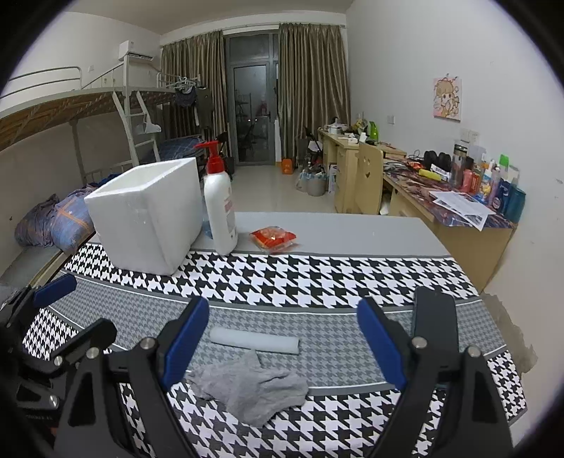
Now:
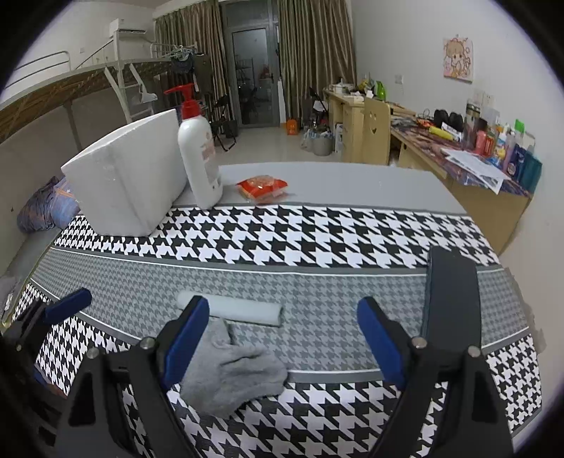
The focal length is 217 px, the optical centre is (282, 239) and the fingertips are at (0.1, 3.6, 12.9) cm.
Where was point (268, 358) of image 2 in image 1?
[294, 377]
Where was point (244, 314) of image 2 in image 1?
[269, 346]
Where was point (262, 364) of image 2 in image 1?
[290, 381]
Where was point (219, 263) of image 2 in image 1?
[243, 304]
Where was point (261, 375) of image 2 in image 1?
[289, 390]
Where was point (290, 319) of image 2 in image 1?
[306, 348]
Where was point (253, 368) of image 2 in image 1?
[283, 385]
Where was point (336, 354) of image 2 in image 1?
[343, 373]
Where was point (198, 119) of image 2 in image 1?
[223, 175]
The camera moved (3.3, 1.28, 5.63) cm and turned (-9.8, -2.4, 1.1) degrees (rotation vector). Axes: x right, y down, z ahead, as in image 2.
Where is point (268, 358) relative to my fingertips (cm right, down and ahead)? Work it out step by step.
In image 1: (294, 377)
Lens distortion: too large to triangulate
Estimated depth ≈ 15.1 cm
Right of the camera ≈ -1.1 cm
Down from the camera ≈ 9.2 cm
From the fingertips = (right, down, depth) - fingertips = (-1.1, 9.2, 15.1) - (0.1, 3.6, 12.9) = (-1.2, 5.6, 2.2) cm
Between the fingers? no
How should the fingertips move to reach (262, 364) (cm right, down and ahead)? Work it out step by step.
In image 1: (290, 381)
Lens distortion: too large to triangulate
Estimated depth ≈ 14.4 cm
Right of the camera ≈ -1.5 cm
Down from the camera ≈ 9.4 cm
From the fingertips = (right, down, depth) - fingertips = (-1.5, 9.4, 14.4) - (0.1, 3.6, 12.9) = (-1.6, 5.8, 1.5) cm
Between the fingers? no
